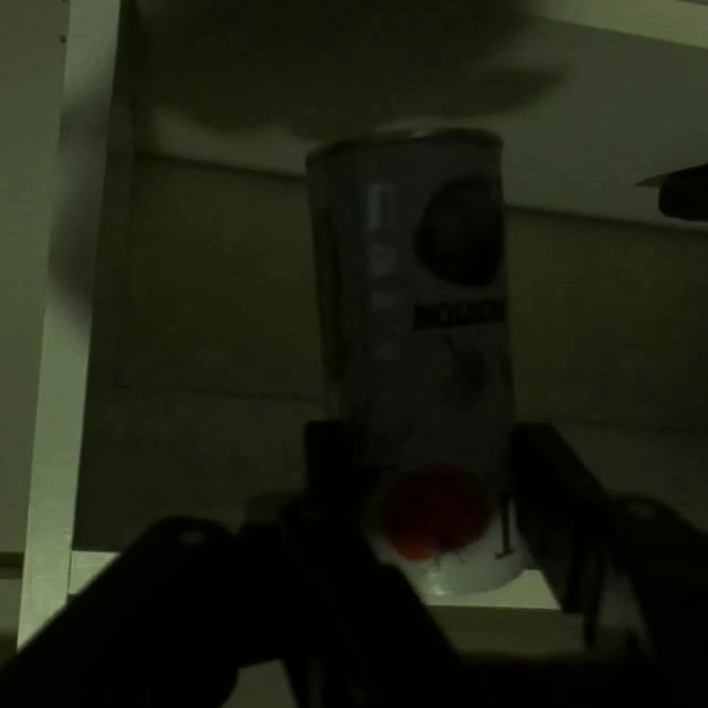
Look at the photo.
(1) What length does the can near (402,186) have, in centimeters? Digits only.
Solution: 8.8
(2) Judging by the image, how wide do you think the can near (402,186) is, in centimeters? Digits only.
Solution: 3.7
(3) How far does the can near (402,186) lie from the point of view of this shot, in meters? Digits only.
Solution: 0.153
